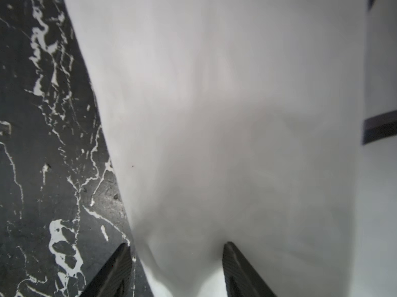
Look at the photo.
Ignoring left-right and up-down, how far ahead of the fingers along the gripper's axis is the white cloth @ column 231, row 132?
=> ~0.015 m
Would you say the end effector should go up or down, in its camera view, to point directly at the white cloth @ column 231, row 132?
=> Up
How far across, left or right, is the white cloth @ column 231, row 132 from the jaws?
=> Right 0.025 m
